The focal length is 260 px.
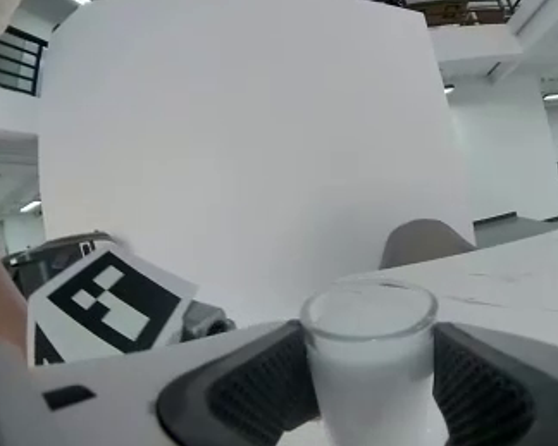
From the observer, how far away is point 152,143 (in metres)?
1.645

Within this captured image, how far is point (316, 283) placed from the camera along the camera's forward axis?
1.406m

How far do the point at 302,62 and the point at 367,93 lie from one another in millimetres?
438

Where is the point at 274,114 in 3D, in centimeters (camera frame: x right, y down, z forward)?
(-4.5, -60.8, 143.0)

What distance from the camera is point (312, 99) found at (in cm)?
136.9

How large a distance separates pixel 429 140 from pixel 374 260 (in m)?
0.739

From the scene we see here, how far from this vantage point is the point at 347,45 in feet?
4.298

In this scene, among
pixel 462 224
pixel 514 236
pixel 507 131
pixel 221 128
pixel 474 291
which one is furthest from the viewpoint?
pixel 507 131

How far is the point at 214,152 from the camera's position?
153.0 cm

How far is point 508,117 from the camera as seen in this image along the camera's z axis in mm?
2983

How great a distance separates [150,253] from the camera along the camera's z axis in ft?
5.434

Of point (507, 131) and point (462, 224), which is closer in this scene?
point (462, 224)

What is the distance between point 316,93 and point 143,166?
1157 millimetres

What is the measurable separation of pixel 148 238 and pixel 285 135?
3.429 feet

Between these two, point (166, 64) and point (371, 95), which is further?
point (166, 64)

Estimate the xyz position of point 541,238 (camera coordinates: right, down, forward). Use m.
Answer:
(0.657, 0.057, 0.446)

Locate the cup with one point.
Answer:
[371,367]

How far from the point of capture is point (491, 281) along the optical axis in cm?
37.2
